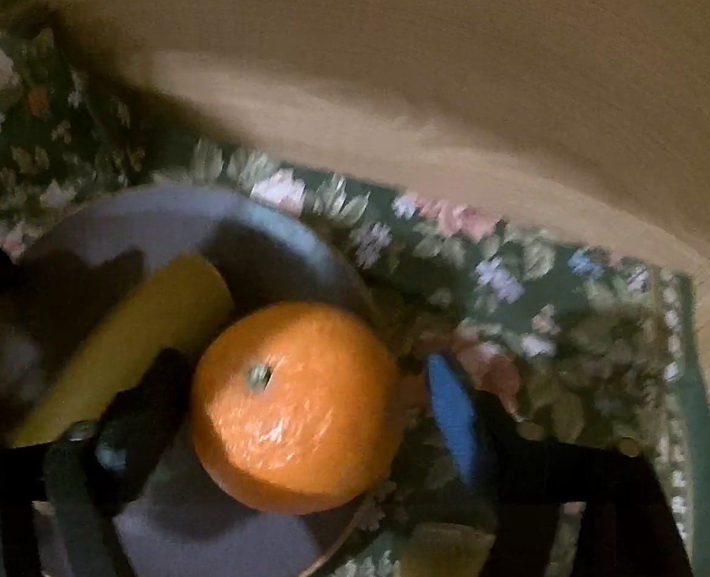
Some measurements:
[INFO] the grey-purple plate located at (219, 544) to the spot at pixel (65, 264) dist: 14.8 cm
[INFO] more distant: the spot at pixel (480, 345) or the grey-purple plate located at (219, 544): the spot at pixel (480, 345)
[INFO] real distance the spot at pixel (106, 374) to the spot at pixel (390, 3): 19.8 cm
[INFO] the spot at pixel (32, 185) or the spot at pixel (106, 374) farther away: the spot at pixel (32, 185)
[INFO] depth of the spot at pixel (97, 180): 19.6 cm
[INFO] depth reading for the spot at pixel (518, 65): 15.1 cm
